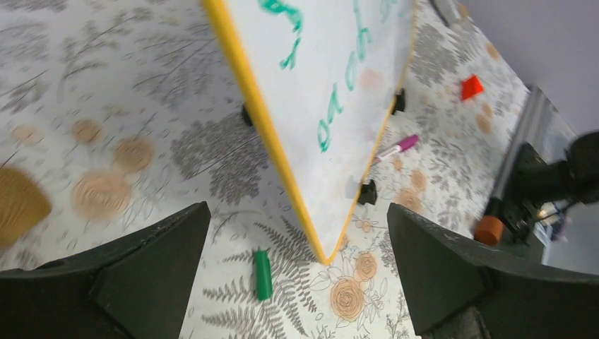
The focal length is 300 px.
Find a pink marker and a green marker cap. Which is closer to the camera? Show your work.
Pink marker: pixel (406, 144), depth ≈ 40.2 cm
Green marker cap: pixel (261, 254), depth ≈ 26.7 cm
Compare the depths: 26.7 < 40.2
Answer: green marker cap
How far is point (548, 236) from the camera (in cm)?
49.8
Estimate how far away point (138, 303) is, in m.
0.086
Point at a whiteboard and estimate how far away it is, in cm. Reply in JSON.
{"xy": [318, 53], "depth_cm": 16.9}
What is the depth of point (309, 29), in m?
0.155
